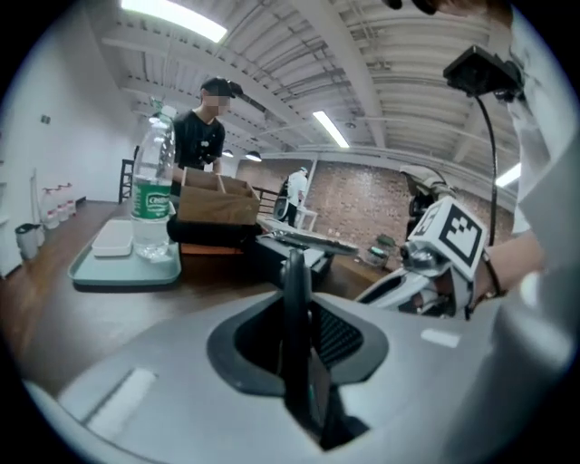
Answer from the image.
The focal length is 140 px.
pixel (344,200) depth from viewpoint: 3.54 metres
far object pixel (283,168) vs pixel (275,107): pixel (283,168)
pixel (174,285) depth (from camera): 0.19 metres
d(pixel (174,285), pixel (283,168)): 5.25 metres
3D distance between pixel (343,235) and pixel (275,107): 3.47 metres
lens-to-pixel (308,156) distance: 4.13 metres
